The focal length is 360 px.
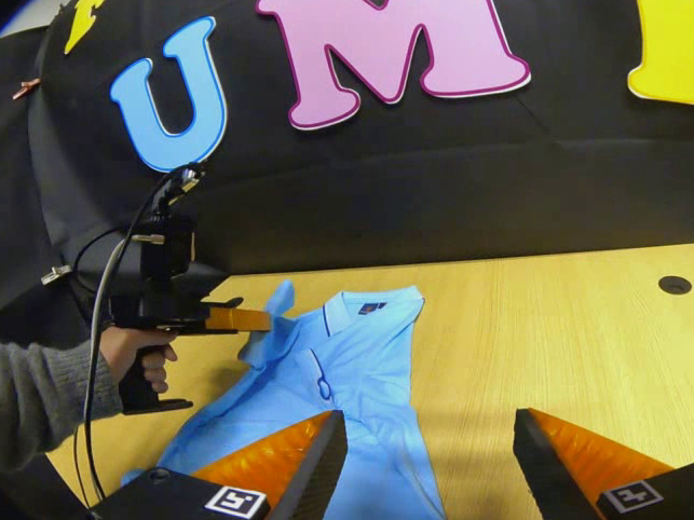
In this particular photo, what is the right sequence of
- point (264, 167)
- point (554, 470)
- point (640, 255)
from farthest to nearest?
1. point (264, 167)
2. point (640, 255)
3. point (554, 470)

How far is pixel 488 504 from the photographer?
0.603 ft

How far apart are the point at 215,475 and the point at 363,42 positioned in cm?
52.4

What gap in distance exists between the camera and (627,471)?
59 millimetres

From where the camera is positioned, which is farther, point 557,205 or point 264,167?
point 264,167

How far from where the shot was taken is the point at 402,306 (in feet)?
1.574

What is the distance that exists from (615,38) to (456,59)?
0.233 metres

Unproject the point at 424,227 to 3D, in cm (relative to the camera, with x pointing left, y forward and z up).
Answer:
(-12.8, 56.0, 6.3)

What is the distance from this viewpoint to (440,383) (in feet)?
1.083

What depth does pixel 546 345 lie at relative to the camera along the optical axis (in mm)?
318

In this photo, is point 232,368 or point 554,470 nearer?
point 554,470

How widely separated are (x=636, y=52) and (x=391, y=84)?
35.7 cm

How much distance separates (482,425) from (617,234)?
41.8 cm

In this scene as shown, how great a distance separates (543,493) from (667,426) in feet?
0.725

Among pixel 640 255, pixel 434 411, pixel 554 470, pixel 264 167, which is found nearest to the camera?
pixel 554 470

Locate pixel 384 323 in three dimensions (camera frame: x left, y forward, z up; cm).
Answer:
(-4.9, 45.5, -9.6)

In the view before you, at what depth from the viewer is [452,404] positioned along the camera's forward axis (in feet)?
0.980

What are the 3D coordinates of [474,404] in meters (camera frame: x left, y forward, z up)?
(-0.116, 0.288, -0.159)

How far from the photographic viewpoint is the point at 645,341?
0.253 meters

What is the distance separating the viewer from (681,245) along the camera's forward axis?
358 mm

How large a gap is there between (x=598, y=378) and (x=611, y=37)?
487 mm

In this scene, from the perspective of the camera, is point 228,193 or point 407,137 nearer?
point 407,137

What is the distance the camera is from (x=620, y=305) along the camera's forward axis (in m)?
0.318
